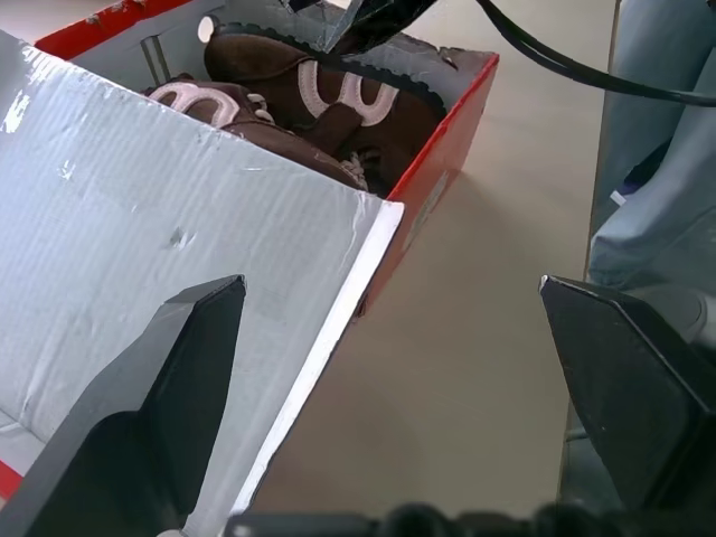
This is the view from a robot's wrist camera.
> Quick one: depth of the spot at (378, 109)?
9.7 inches
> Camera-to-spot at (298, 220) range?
5.4 inches
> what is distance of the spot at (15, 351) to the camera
5.8 inches
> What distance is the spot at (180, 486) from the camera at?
2.6 inches
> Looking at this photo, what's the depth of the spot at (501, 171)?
11.3 inches
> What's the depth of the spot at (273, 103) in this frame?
10.1 inches
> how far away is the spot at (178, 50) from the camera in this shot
10.5 inches
